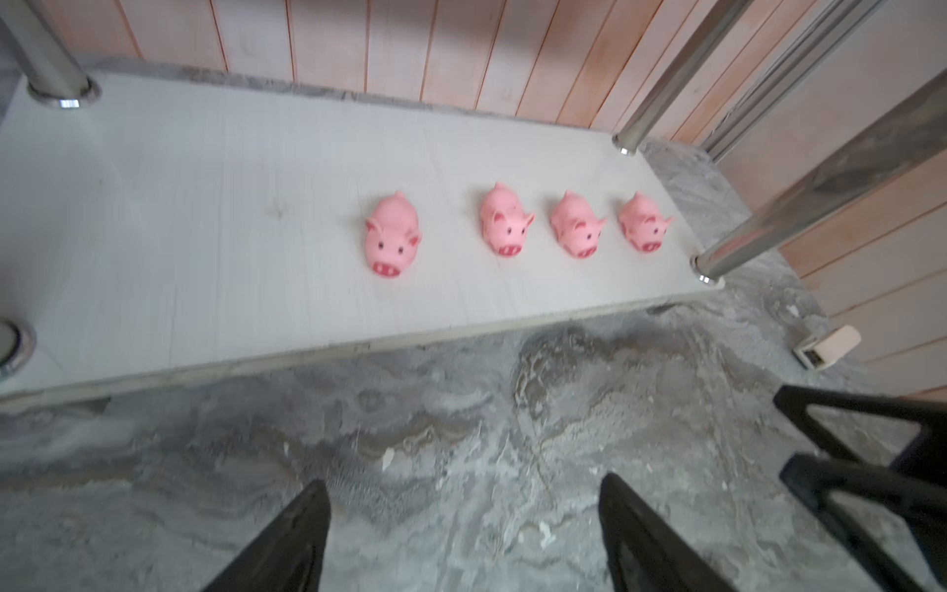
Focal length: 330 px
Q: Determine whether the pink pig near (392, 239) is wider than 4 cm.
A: no
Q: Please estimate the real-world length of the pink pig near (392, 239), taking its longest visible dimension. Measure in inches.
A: approx. 1.8 in
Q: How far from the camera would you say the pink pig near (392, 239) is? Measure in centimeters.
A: approx. 18.7 cm
